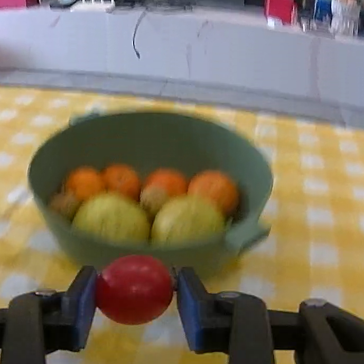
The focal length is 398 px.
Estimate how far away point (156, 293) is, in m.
0.13
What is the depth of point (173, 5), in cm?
173.4
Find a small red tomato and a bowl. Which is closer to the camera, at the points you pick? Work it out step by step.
Small red tomato: at (134, 289), depth ≈ 12.9 cm
Bowl: at (44, 178), depth ≈ 32.5 cm
Compare the depths: 12.9 < 32.5
Closer to the camera: small red tomato
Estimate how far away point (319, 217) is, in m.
0.38
